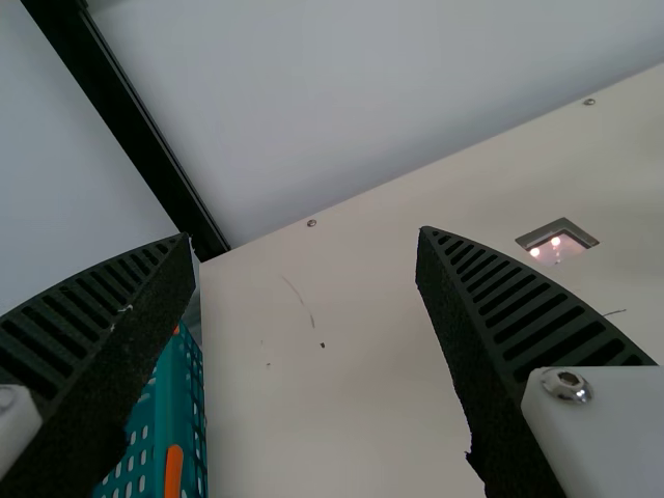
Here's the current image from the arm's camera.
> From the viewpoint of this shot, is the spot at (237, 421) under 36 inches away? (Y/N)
Y
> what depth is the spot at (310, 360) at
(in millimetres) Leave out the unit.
419
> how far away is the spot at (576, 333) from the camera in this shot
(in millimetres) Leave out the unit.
81
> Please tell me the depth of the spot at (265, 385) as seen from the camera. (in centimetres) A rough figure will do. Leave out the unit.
41
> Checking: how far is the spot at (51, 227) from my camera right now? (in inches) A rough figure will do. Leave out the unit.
22
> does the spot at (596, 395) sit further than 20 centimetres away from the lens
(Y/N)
N
